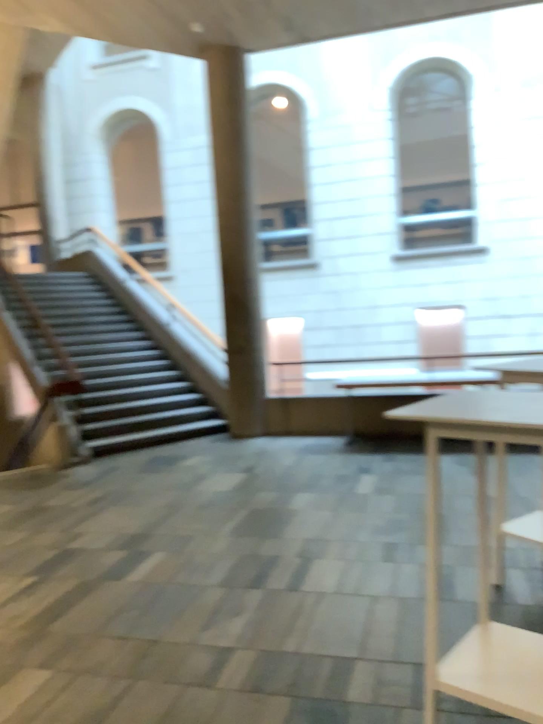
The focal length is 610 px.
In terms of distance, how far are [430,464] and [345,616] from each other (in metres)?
1.39

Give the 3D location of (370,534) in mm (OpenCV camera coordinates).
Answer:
(652, 1163, 4066)

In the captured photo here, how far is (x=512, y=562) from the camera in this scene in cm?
325

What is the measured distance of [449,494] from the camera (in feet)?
15.0

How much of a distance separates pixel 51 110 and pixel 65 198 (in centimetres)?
58

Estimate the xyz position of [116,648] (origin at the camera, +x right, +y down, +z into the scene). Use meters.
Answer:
(-0.73, 1.34, 2.85)

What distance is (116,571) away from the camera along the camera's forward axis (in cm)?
373

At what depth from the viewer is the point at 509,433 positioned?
179cm

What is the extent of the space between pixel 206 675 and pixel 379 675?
0.72 meters

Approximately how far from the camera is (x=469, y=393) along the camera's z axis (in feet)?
6.65

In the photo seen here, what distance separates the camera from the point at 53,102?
348cm

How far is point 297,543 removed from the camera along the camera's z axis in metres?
3.99

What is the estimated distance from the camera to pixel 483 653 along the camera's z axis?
2.13m

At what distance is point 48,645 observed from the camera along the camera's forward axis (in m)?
2.93

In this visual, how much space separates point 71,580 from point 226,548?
964mm

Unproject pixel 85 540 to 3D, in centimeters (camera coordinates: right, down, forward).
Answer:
(-132, 127, 431)

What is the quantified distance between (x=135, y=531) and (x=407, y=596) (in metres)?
2.09
